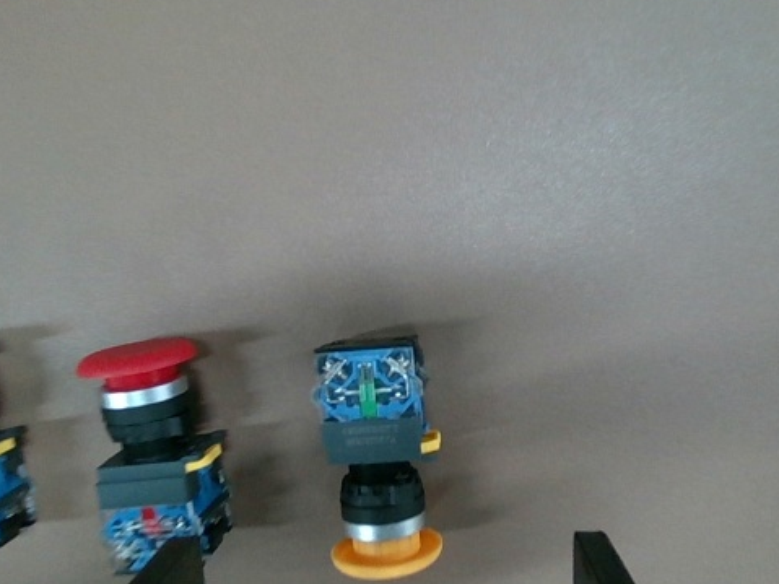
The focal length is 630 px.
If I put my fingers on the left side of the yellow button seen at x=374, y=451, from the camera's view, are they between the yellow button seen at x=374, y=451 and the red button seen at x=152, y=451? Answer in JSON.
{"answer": "yes"}
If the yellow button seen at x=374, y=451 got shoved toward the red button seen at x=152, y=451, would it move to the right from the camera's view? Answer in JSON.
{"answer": "no"}
